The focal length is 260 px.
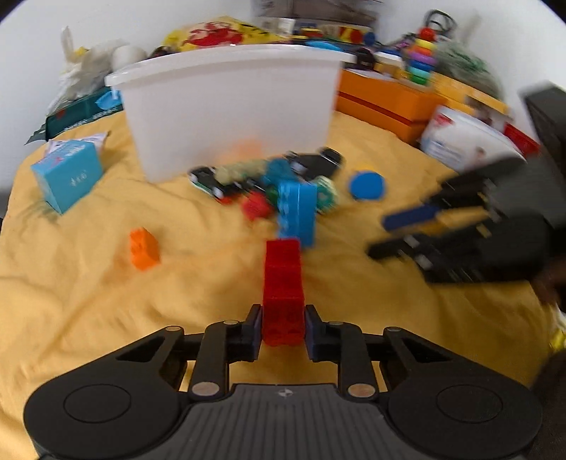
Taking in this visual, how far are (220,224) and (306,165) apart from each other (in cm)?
11.0

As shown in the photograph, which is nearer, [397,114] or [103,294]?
[103,294]

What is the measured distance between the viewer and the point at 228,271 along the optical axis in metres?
0.182

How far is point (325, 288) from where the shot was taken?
0.178 m

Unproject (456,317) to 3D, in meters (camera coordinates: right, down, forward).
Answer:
(0.124, 0.047, 0.155)

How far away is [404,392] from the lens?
5.5cm

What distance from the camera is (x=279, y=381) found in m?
0.132

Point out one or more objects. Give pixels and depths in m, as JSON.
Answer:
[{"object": "red brick", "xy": [283, 293], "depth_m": 0.126}, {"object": "wipes pack", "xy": [463, 141], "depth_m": 0.278}, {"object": "light blue box", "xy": [67, 174], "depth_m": 0.220}, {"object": "orange brick", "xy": [143, 247], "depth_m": 0.173}, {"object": "blue brick", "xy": [296, 212], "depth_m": 0.176}, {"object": "white bin", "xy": [230, 109], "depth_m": 0.237}]

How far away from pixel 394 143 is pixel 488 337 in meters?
0.296

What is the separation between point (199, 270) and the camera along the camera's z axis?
180 millimetres

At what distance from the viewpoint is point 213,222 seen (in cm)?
22.1

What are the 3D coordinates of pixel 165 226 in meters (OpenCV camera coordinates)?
(-0.102, -0.022, 0.214)

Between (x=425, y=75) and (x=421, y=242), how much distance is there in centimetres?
38.0

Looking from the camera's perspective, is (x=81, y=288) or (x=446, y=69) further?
(x=446, y=69)

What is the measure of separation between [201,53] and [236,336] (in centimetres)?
37.9

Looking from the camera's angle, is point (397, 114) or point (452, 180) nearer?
point (452, 180)

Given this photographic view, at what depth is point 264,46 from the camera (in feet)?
1.016

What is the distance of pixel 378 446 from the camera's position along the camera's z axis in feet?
0.131
